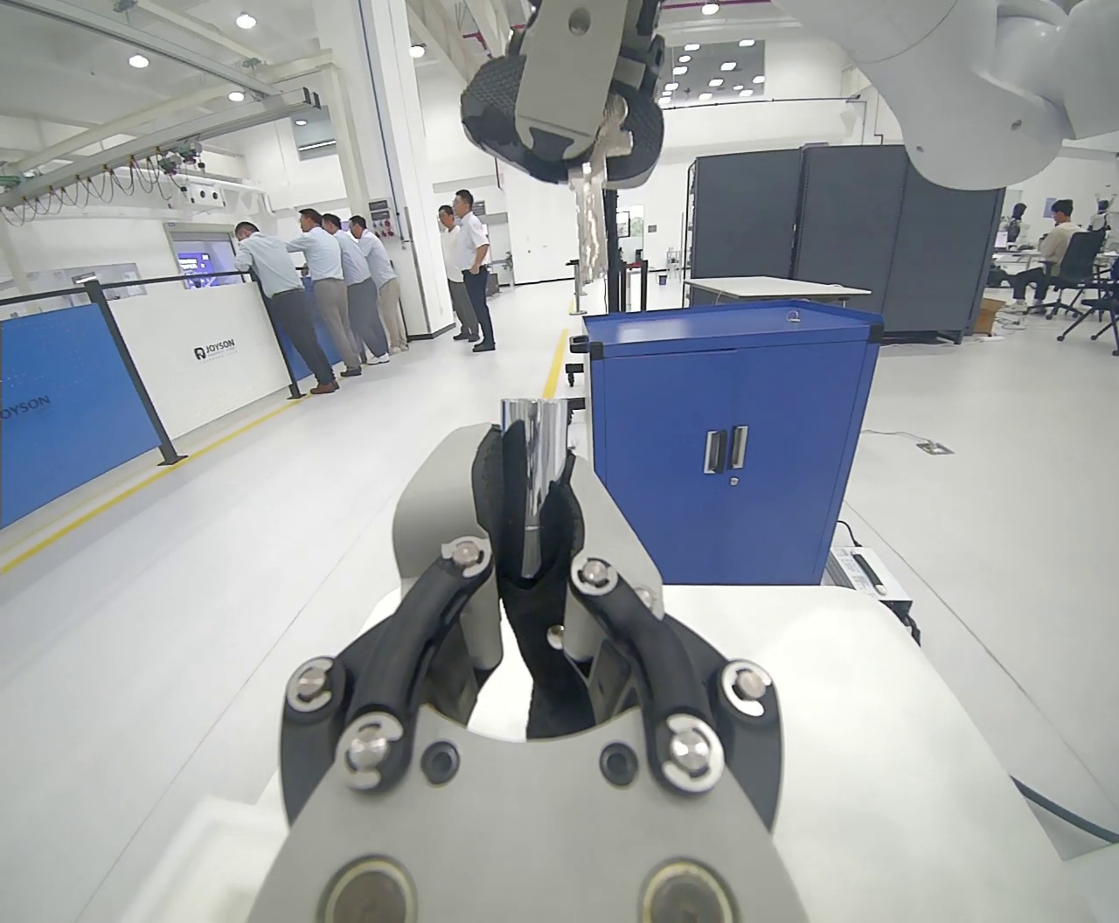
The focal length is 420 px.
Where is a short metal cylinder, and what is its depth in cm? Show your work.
Position in the image: (545, 418)
Endpoints: (534, 399), (534, 576)
Apparent size = 576 - 399 = 177 px
Actual size ≈ 4.7 cm
Depth = focal length * actual size / apparent size = 420 * 4.7 / 177 = 11.2 cm
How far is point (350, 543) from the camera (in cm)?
175.3
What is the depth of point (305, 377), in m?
4.20
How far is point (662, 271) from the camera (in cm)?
525.4
